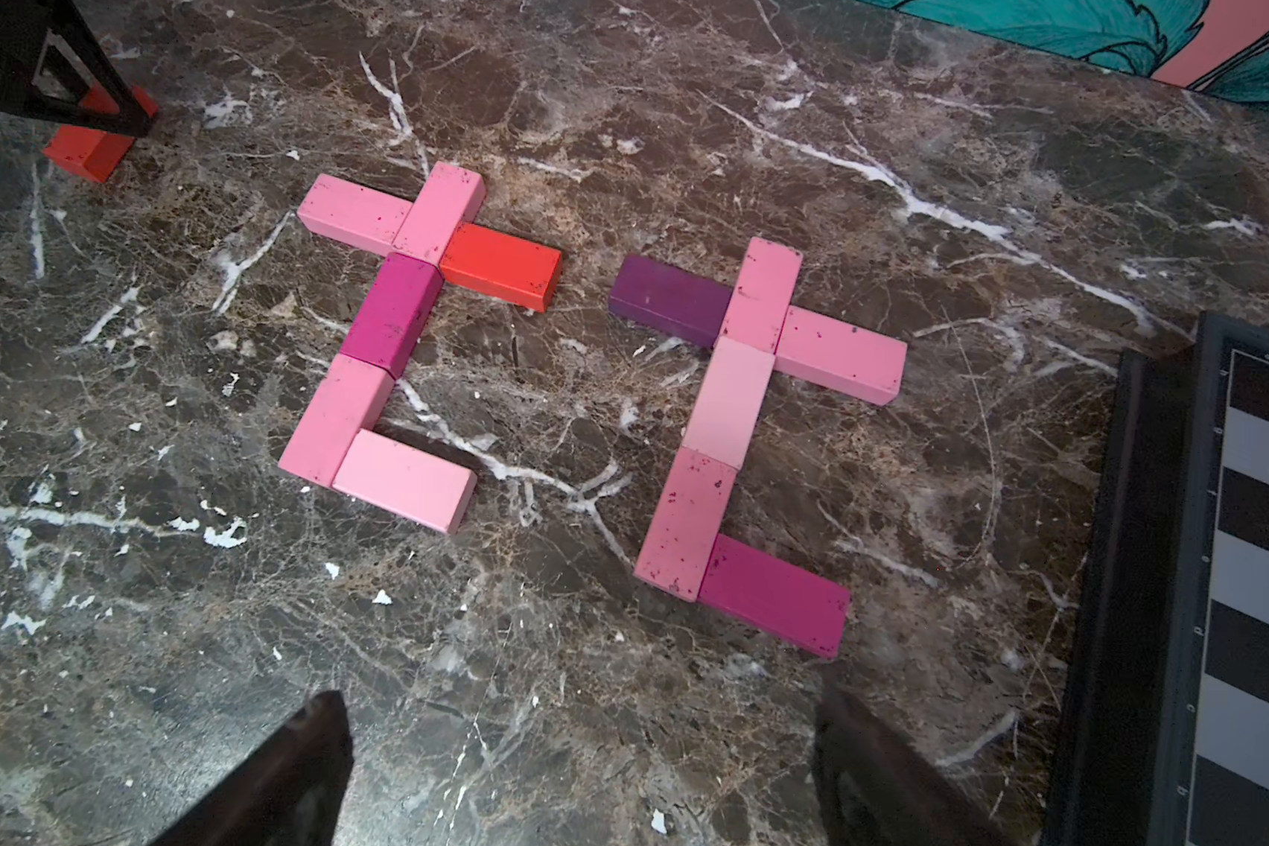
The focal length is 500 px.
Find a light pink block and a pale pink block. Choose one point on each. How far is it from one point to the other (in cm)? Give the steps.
Light pink block: pixel (740, 367), depth ≈ 25.2 cm
Pale pink block: pixel (417, 485), depth ≈ 23.7 cm
Gap across the image ≈ 16.6 cm
Depth gap = 25.2 - 23.7 = 1.5 cm
Straight-line distance = sqrt(gap across the image^2 + depth gap^2) = sqrt(16.6^2 + 1.5^2) = 16.7 cm
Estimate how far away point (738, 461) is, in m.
0.238
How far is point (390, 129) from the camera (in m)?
0.320
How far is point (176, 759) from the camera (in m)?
0.218
